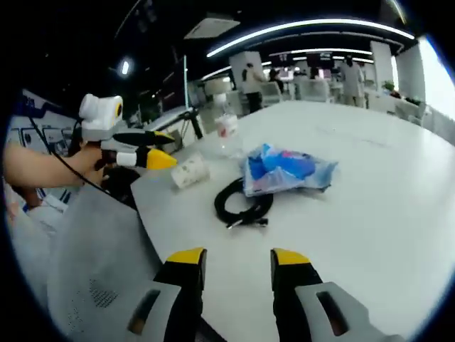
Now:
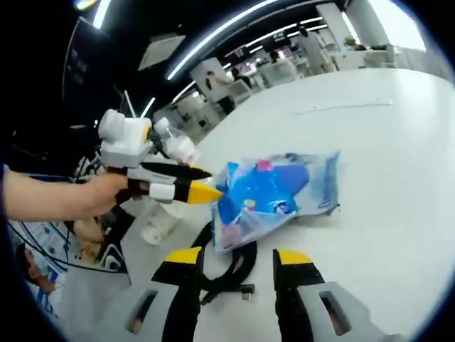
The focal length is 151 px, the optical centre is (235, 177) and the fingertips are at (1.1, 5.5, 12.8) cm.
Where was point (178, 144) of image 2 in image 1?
[227, 118]
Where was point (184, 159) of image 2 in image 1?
[227, 130]
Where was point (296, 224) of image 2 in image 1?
[301, 192]
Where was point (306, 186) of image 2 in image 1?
[312, 174]
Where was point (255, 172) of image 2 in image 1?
[280, 156]
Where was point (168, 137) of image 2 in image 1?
[221, 110]
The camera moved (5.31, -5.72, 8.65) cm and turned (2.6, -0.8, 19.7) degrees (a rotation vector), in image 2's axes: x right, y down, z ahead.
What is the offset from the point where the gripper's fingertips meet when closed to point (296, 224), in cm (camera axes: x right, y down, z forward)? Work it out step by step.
In image 1: (301, 192)
Lens distortion: too large to triangulate
Depth ≈ 16.0 cm
Right of the camera ≈ 7.1 cm
Down from the camera ≈ 5.4 cm
From the fingertips = (right, down, depth) - fingertips = (7.1, 5.4, 16.0) - (1.1, 5.5, 12.8) = (6.0, -0.1, 3.2) cm
If I closed now, would that point be between the fingertips? no
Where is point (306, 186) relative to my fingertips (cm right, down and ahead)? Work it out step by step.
In image 1: (312, 174)
Lens distortion: too large to triangulate
Depth ≈ 17.5 cm
Right of the camera ≈ 9.0 cm
Down from the camera ≈ 1.1 cm
From the fingertips = (right, down, depth) - fingertips = (9.0, 1.1, 17.5) - (1.1, 5.5, 12.8) = (7.9, -4.4, 4.7) cm
If I closed now, would that point be between the fingertips? no
